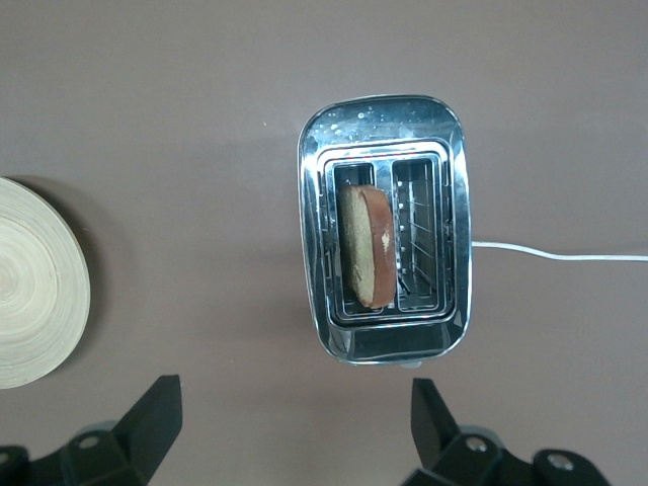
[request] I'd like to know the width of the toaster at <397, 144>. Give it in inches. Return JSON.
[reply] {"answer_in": 6.1}
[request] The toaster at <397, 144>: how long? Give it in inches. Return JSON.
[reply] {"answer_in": 9.8}
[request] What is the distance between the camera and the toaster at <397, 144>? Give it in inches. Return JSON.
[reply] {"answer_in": 13.6}
